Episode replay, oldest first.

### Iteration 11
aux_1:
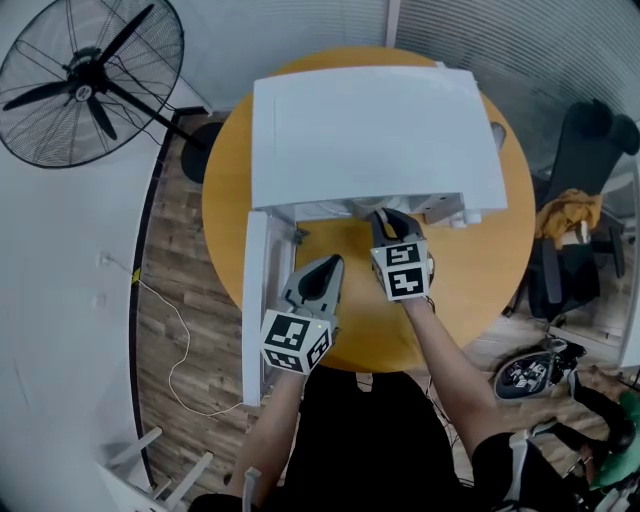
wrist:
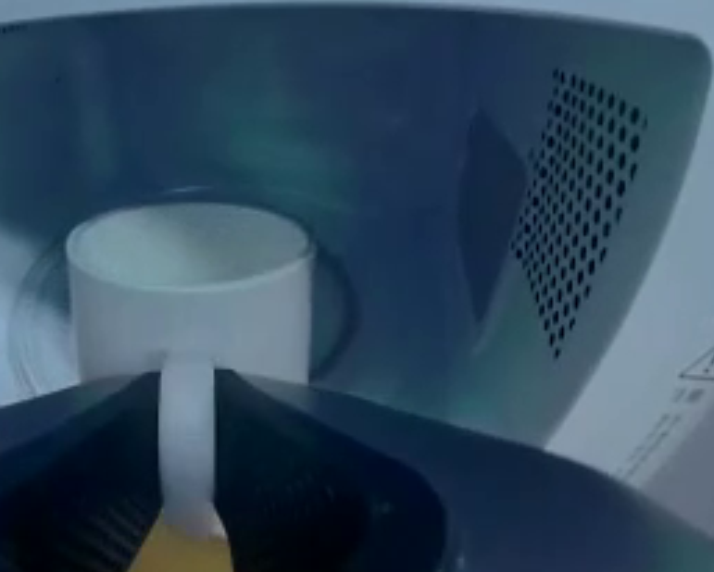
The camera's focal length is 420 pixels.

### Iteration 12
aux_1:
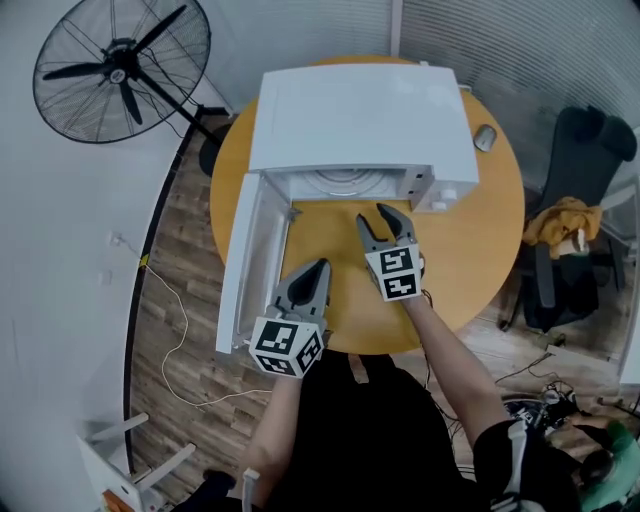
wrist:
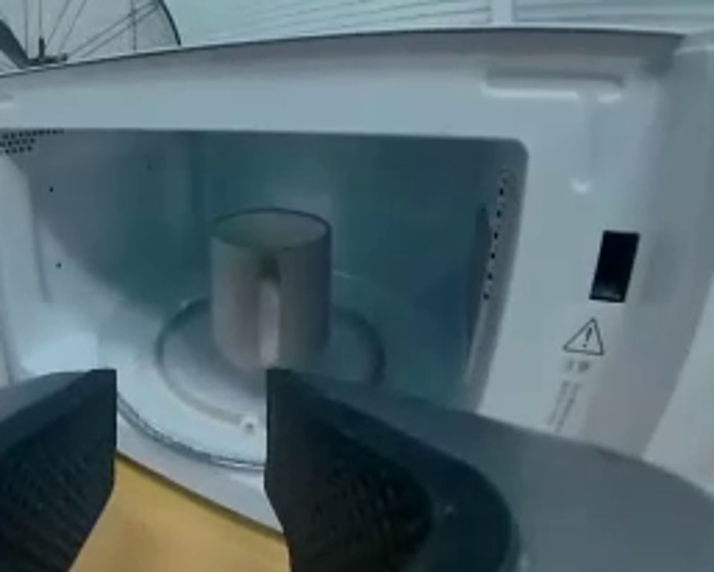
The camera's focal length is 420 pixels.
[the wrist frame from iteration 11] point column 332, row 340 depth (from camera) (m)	0.250
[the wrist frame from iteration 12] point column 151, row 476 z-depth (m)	0.256
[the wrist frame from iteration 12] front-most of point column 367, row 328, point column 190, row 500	point column 190, row 500
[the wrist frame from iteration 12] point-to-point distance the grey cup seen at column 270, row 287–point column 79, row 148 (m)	0.191
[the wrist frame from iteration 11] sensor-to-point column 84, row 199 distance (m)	0.298
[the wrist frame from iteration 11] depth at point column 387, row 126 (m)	0.304
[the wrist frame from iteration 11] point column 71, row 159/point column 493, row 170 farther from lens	point column 71, row 159
